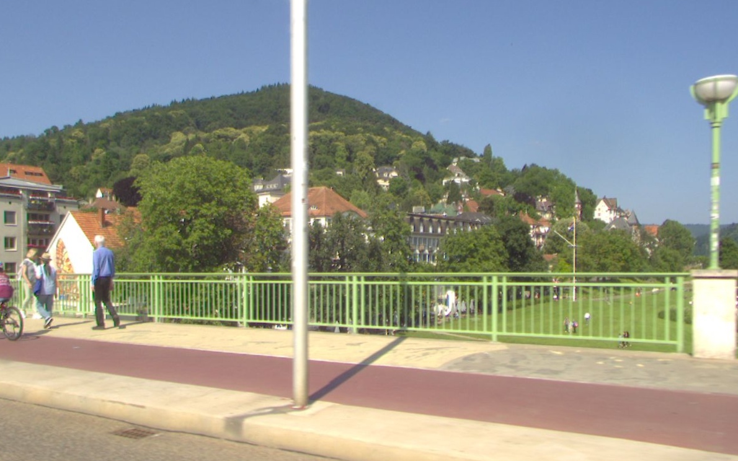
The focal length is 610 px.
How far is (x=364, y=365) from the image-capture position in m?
7.79

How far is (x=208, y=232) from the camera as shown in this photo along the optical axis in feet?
129

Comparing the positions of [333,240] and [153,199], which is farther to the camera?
[333,240]

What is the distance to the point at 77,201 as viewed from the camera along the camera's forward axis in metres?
72.9

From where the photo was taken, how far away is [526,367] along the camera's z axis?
302 inches

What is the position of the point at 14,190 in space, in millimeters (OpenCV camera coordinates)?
(-41213, -4518, 67460)

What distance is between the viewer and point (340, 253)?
58.7 metres

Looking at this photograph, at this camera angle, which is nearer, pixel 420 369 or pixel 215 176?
pixel 420 369

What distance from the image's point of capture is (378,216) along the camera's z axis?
61.5 meters

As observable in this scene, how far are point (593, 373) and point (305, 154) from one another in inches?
167

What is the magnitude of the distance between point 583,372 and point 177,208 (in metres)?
35.2

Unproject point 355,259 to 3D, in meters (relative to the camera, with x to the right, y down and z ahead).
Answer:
(-1.45, 2.81, 60.63)

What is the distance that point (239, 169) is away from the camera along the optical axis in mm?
48817

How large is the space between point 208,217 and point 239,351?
32.3 metres

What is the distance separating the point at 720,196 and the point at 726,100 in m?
1.17

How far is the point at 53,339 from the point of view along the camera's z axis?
10.2m

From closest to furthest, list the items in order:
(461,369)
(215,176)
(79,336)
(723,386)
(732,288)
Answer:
(723,386) → (461,369) → (732,288) → (79,336) → (215,176)

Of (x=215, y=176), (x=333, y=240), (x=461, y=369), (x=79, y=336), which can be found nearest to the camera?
(x=461, y=369)

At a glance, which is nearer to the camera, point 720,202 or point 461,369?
point 461,369

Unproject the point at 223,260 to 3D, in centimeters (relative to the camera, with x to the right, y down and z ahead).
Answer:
(-1142, 227, 4658)

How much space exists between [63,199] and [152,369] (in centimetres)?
7247

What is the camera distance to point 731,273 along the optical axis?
8.08 m

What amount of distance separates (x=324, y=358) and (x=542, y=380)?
2.95 meters
